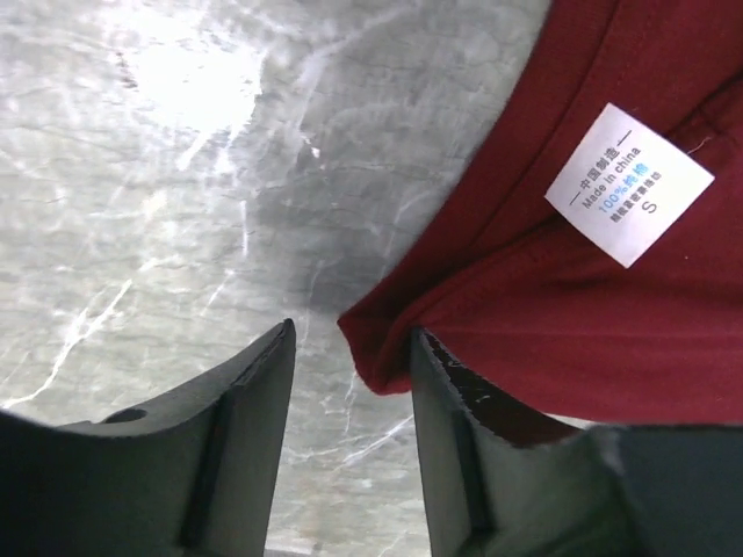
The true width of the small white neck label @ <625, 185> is 3 cm.
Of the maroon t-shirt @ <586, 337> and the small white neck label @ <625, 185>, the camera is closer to the small white neck label.
